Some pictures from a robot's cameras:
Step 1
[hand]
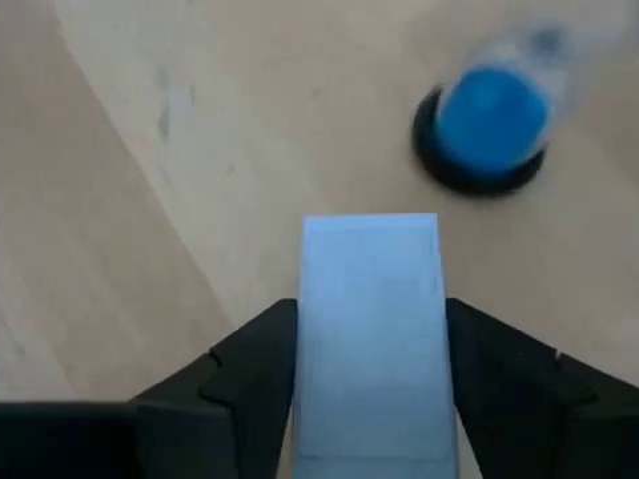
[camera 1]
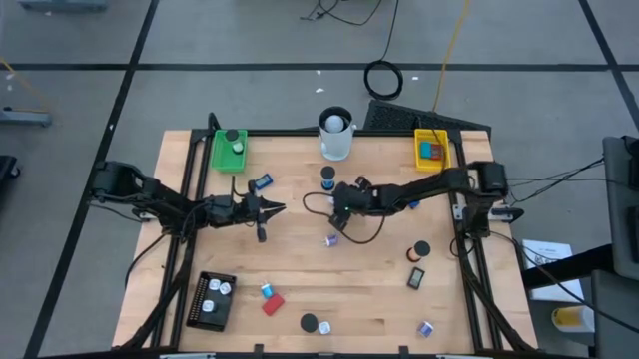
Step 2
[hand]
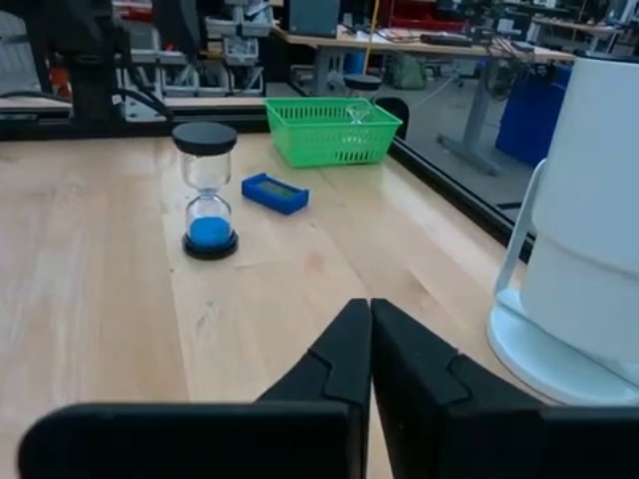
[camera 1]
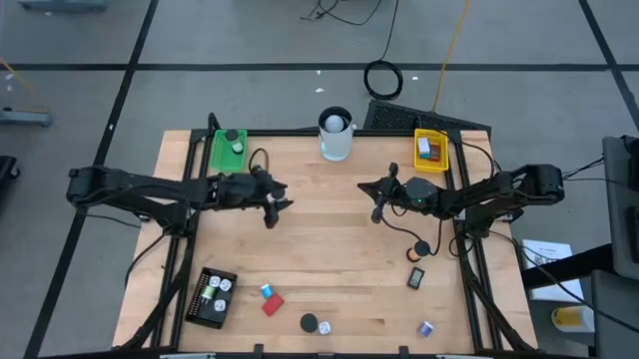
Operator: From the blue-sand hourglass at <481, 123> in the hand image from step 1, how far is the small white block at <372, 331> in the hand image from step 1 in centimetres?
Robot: 7.3cm
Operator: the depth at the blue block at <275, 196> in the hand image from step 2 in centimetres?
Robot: 42.2cm
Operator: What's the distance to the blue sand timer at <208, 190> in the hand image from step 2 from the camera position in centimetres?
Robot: 33.3cm
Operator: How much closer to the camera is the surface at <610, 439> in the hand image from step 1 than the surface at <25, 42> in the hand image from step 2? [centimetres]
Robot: 208.8cm
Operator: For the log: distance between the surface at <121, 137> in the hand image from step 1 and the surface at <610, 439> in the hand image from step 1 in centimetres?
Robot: 15.0cm
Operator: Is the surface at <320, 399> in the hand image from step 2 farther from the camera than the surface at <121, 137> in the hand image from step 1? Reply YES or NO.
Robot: NO
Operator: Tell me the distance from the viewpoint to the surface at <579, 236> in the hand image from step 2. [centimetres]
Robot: 21.3cm
